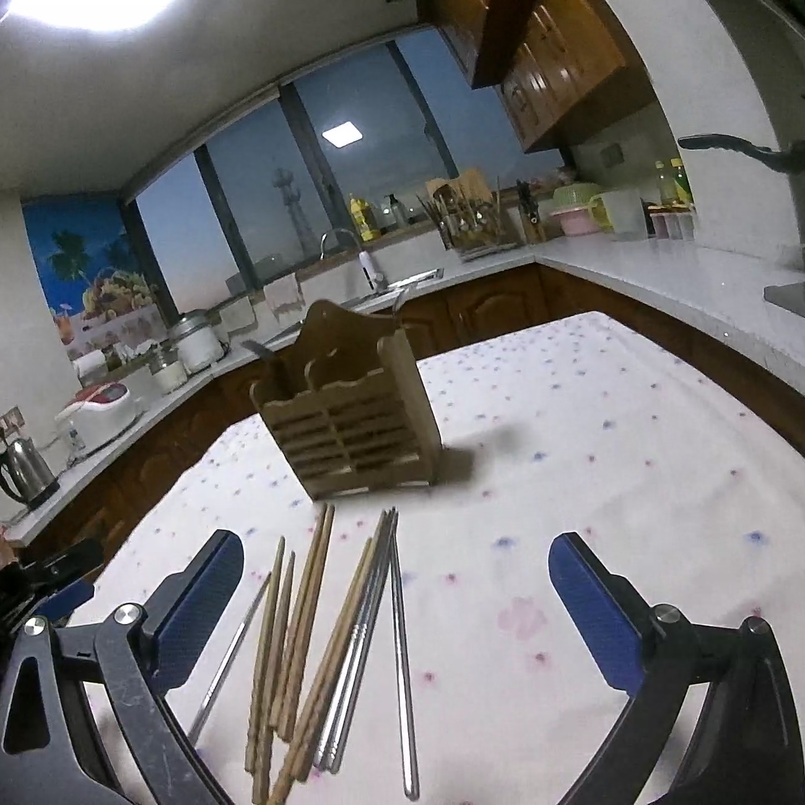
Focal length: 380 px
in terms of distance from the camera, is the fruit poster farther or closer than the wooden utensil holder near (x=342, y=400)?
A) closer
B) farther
B) farther
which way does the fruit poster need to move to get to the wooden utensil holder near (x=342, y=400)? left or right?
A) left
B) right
B) right
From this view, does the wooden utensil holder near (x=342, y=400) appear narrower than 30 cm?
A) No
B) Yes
B) Yes
